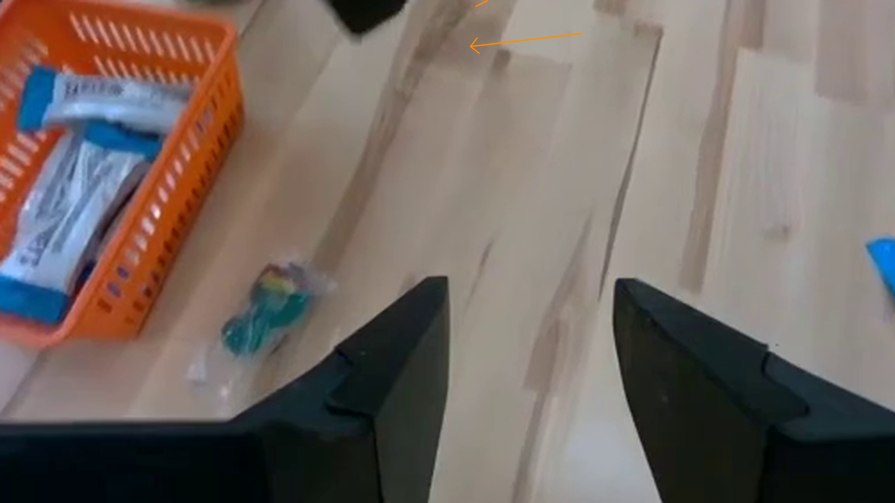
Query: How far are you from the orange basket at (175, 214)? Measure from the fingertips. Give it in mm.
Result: approximately 205 millimetres
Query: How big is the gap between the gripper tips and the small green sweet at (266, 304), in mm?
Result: approximately 173 millimetres
